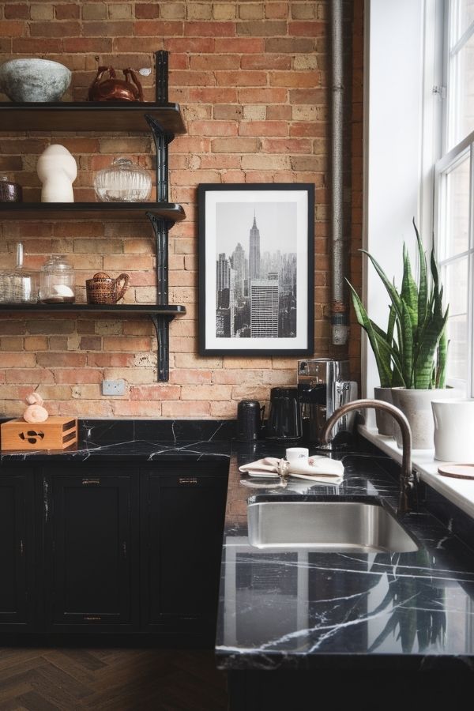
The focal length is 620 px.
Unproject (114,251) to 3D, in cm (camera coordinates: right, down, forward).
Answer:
(-59, -50, 300)

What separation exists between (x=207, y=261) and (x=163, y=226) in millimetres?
260

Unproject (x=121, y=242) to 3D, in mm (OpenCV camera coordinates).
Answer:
(-558, -547, 2996)

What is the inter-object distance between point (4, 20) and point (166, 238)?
129 centimetres

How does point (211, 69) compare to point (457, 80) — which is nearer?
point (457, 80)

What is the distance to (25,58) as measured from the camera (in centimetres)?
274

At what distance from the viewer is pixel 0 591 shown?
2.56m

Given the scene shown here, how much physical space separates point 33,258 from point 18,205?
1.13 feet

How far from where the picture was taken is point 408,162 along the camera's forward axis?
2.66m

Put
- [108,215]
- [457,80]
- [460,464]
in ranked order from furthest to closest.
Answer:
[108,215] > [457,80] > [460,464]

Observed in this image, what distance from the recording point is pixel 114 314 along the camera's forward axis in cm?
299

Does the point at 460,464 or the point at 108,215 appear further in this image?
the point at 108,215

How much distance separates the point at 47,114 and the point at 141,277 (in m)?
0.83

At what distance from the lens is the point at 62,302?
2789mm

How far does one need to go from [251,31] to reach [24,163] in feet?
4.11

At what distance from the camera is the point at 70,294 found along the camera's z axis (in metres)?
2.83

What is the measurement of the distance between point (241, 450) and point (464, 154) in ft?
4.77

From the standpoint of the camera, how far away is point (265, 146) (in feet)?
9.70

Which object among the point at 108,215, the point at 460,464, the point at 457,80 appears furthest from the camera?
the point at 108,215

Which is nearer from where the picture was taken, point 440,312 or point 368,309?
point 440,312

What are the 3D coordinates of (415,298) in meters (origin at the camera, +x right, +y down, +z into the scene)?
(0.64, -0.21, 2.24)

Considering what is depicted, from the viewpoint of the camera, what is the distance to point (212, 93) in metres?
2.95

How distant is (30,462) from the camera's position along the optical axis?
2.54 meters
